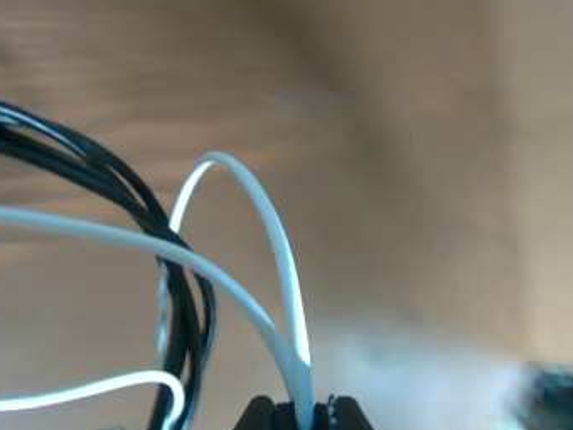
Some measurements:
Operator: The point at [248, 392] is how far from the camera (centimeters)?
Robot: About 39.0 centimeters from the camera.
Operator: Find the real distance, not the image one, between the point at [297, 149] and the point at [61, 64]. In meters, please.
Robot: 0.199 meters
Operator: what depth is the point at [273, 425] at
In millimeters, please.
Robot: It's about 80 millimeters away.
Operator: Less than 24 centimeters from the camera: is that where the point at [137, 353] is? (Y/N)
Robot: N
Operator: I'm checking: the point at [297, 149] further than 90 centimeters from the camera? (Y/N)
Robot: N
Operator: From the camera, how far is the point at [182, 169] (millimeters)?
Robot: That's 357 millimeters.
